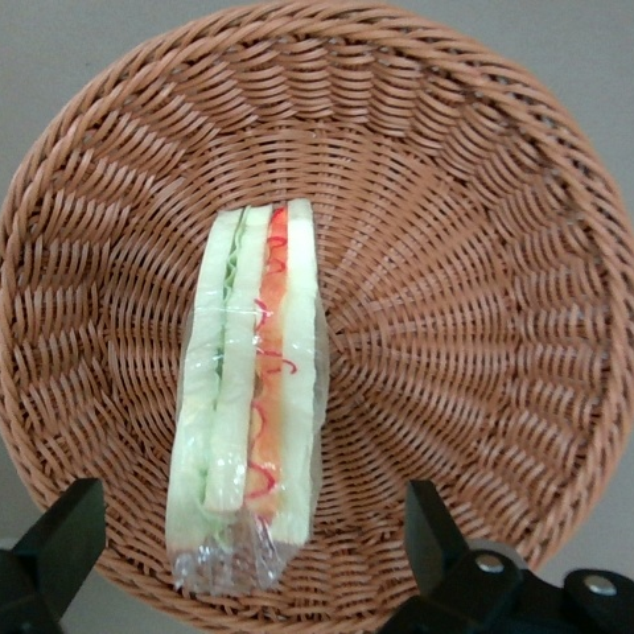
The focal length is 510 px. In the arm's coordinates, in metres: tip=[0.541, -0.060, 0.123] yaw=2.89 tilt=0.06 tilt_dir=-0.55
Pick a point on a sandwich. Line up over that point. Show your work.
Sandwich: at (247, 398)
Spot straight below the gripper: (259, 486)
Gap right in the picture ≈ -0.006 m
Gap up in the picture ≈ 0.023 m
Picture right, in the arm's axes = (cos(yaw), sin(yaw)) = (cos(2.89), sin(2.89)) = (-0.969, 0.249)
Picture up, in the arm's axes = (-sin(yaw), cos(yaw)) = (-0.249, -0.969)
Move = gap right * picture right + gap up * picture up = -0.006 * (-0.969, 0.249) + 0.023 * (-0.249, -0.969) = (0.000, -0.024) m
Goal = tip + move = (0.541, -0.060) + (0.000, -0.024) = (0.541, -0.084) m
Length of the move = sqrt(0.000^2 + (-0.024)^2) = 0.024 m
Lined up before moving (within 0.02 m)? 0.024 >= 0.02, so no
